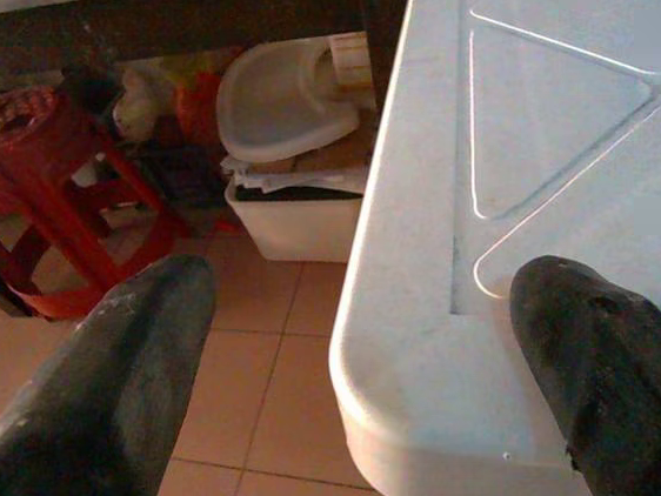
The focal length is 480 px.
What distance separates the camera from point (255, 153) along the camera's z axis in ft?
2.901

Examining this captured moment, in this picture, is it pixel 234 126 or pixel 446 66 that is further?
pixel 234 126

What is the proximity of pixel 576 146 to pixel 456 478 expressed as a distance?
10.7 cm

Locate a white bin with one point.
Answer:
[298, 207]

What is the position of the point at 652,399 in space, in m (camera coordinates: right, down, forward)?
(0.042, 0.020, 0.061)

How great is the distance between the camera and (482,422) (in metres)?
0.093

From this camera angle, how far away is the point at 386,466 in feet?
0.344

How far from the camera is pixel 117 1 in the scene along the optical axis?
47.8cm

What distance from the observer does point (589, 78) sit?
175 mm

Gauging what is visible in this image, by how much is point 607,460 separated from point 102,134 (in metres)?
1.006

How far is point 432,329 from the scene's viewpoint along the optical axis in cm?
10.9

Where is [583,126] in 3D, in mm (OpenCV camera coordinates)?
(83, -40, 155)

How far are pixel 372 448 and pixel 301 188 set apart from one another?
794 millimetres

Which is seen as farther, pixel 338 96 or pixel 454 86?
pixel 338 96

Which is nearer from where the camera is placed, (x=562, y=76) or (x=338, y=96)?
(x=562, y=76)

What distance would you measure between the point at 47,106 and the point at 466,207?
3.115 feet

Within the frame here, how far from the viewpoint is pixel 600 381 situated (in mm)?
70

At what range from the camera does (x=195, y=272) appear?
0.093 metres
